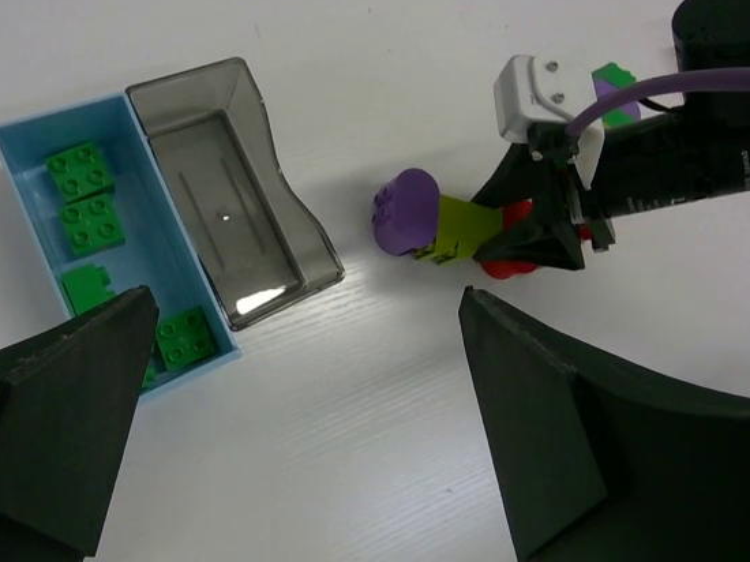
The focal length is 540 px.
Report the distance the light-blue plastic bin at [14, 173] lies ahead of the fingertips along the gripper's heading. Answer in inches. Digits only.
5.3
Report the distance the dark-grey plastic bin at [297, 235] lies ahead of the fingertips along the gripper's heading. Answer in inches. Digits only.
6.8
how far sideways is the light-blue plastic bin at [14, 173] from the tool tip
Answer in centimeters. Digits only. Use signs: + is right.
-16.7
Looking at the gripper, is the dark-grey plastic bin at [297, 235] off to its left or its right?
left
